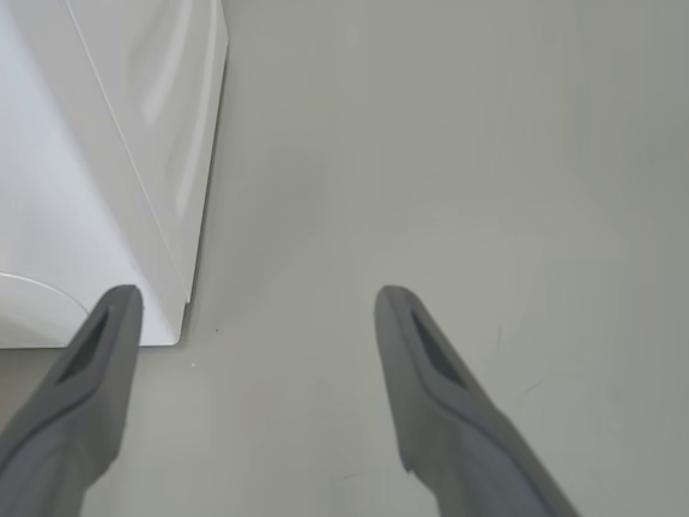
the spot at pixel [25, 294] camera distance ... 35 centimeters
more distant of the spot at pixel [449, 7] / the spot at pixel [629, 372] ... the spot at pixel [449, 7]
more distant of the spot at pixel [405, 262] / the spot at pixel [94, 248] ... the spot at pixel [405, 262]
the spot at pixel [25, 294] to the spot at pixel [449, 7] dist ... 57 centimeters
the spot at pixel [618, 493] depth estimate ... 38 centimeters
